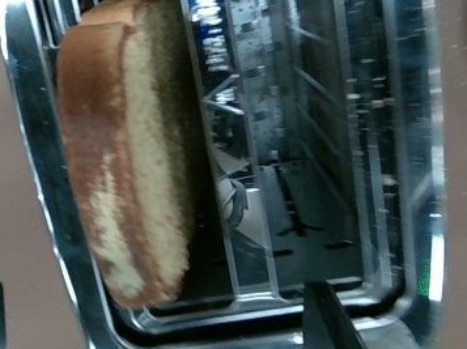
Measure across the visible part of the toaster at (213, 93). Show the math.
True size ≈ 15.0 cm
Opposite edges: (19, 117), (438, 67)
Size in the image = √((438 − 19)² + (117 − 67)²) = 422 px
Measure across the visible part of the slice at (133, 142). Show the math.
True size ≈ 10.3 cm
Opposite edges: (108, 0), (162, 302)
Size in the image = √((162 − 108)² + (302 − 0)²) = 307 px
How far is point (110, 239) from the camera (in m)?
0.146
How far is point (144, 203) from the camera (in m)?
0.153
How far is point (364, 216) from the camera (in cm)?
19.0
